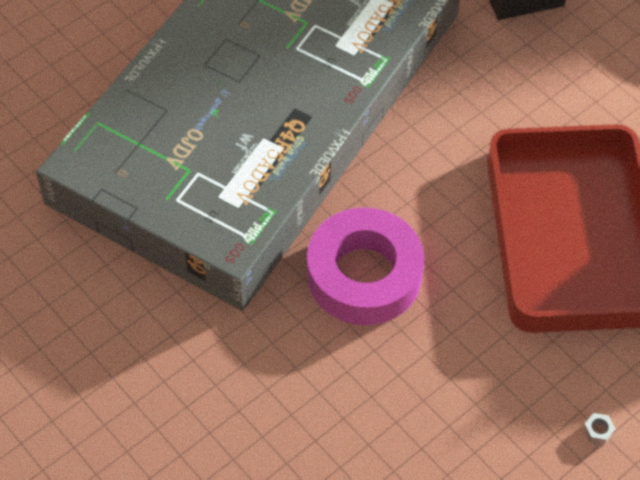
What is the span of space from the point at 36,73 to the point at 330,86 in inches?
6.83

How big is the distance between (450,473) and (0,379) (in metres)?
0.23

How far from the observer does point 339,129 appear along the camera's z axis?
2.520 ft

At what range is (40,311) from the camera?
744mm

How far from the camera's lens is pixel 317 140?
2.507 ft

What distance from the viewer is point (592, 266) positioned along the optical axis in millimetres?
759

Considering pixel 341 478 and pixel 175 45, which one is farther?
pixel 175 45

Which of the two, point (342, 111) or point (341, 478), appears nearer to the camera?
point (341, 478)

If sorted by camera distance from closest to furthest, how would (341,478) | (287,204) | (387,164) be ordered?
(341,478) < (287,204) < (387,164)

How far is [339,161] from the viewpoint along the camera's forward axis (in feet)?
2.54

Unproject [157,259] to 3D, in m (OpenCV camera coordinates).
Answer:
(-0.085, 0.010, 0.753)

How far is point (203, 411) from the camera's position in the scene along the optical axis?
71.5 centimetres

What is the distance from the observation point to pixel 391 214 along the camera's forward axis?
2.479ft

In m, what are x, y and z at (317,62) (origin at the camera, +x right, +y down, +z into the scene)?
(-0.001, -0.097, 0.792)

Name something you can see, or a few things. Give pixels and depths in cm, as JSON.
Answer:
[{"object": "tray", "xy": [568, 225], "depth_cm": 77.3}, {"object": "nut", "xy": [604, 423], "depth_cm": 71.1}]

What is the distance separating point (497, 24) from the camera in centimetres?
85.0

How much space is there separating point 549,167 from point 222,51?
191 millimetres

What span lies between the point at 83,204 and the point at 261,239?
0.10 m
